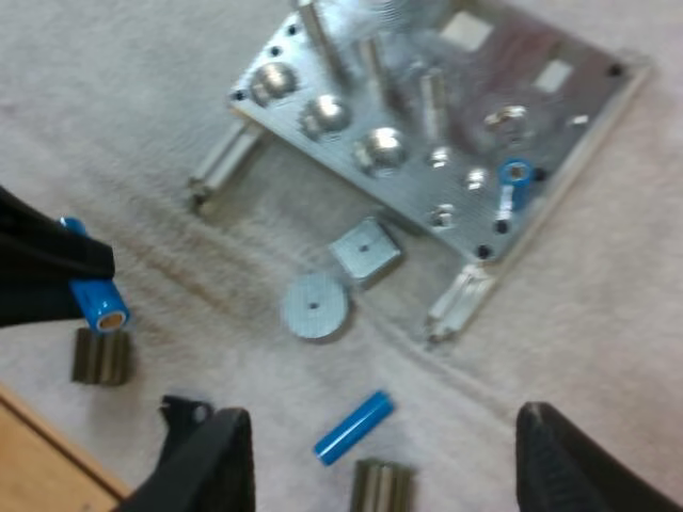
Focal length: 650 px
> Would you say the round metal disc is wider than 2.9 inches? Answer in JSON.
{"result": false}
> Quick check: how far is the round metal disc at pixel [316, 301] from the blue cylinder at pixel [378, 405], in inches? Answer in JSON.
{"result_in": 3.5}
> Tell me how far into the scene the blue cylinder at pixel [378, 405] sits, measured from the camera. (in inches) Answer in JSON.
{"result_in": 18.2}
